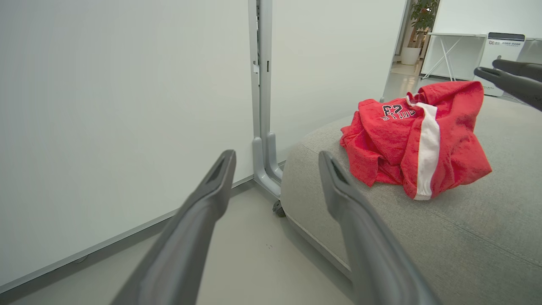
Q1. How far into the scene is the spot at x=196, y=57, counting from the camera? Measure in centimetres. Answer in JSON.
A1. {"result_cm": 53.9}

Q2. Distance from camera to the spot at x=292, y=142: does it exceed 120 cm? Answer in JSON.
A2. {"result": false}

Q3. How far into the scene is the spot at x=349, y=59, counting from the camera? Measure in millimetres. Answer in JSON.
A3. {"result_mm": 969}

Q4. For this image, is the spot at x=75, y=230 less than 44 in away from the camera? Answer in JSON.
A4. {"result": true}

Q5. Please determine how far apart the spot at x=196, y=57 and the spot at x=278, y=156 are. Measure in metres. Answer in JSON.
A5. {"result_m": 0.502}

